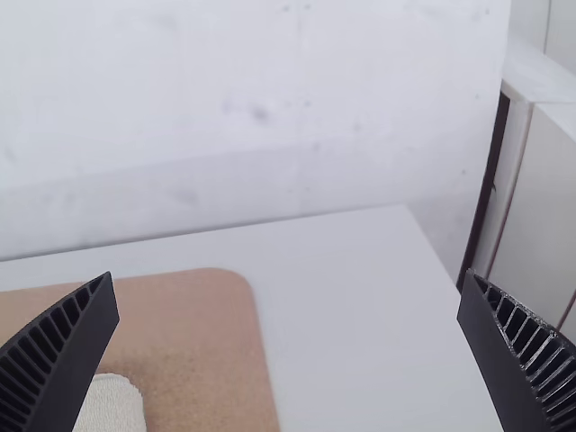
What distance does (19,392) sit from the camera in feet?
0.275

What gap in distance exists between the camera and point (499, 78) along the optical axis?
626 mm

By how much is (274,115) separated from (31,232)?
40.1 centimetres

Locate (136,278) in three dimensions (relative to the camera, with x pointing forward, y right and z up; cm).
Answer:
(44.0, -14.7, -4.8)

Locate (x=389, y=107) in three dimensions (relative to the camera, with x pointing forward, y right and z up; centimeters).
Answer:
(63.2, 12.5, 15.8)

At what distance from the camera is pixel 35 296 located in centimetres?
42.5

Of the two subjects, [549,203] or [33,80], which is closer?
[33,80]

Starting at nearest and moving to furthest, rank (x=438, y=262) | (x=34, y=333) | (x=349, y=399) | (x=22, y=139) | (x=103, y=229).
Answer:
(x=34, y=333) → (x=349, y=399) → (x=438, y=262) → (x=22, y=139) → (x=103, y=229)

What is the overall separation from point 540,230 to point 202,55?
53.3cm

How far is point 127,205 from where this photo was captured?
2.152 feet

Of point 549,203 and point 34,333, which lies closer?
point 34,333

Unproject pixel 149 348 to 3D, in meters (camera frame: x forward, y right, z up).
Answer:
(0.377, -0.117, -0.099)

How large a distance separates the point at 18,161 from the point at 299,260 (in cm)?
41.5

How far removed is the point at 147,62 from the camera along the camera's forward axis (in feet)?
1.741

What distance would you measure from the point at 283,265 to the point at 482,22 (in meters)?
0.419

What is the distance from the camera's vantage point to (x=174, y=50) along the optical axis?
529 millimetres

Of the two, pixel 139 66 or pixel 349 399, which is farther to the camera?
pixel 139 66

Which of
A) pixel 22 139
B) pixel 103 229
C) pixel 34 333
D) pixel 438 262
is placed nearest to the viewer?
pixel 34 333

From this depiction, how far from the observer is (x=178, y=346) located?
1.243 feet

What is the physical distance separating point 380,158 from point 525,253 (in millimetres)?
284

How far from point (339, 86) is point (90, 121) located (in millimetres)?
318

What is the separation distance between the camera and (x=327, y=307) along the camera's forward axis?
0.411m

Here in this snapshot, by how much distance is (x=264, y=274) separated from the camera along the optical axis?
44.4 cm
